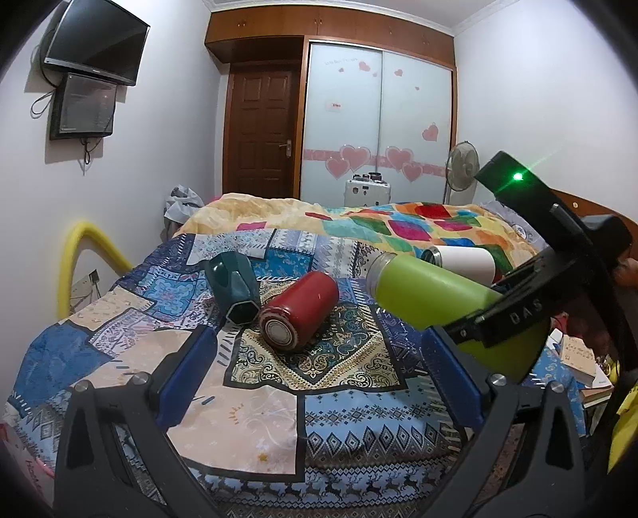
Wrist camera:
Question: For the surface at 507,146 and the surface at 170,170, which is farther from the camera? Tell me briefly.
Answer: The more distant is the surface at 170,170.

Question: Tell me whether the surface at 248,418 is closer to the camera than the surface at 495,83. True or false?
Answer: true

Question: Which is the more distant of the surface at 269,152 and the surface at 381,264? Tell me briefly.
Answer: The surface at 269,152 is farther.

Question: Estimate the distance that separates the surface at 269,152 and the surface at 507,146. Tell me briefly.
Answer: It's about 2365 mm.

